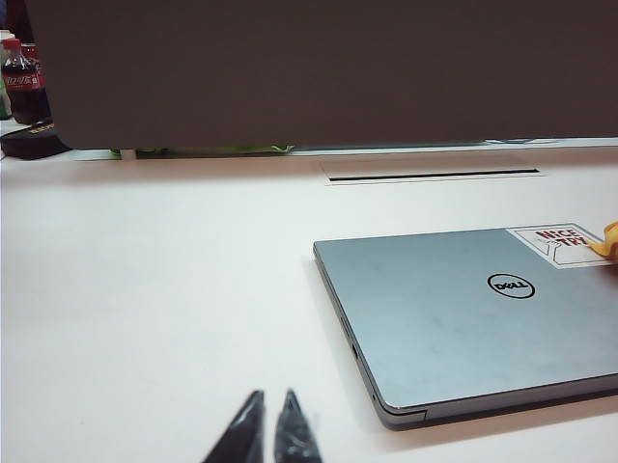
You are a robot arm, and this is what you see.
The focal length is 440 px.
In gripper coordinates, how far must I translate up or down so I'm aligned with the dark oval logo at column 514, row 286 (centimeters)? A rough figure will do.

Move 16 cm down.

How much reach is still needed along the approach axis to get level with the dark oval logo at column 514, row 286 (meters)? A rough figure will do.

0.26 m more.

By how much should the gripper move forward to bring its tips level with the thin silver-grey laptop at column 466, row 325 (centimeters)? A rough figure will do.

21 cm in the pointing direction.

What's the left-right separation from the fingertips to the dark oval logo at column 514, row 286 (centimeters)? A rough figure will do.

Approximately 19 cm right.

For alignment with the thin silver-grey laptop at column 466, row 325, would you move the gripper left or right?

Right!

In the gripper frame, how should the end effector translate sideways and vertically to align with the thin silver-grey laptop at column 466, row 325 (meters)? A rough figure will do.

Move 0.13 m right and 0.15 m down.

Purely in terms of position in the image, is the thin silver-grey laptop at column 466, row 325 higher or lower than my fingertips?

The thin silver-grey laptop at column 466, row 325 is higher in the image.

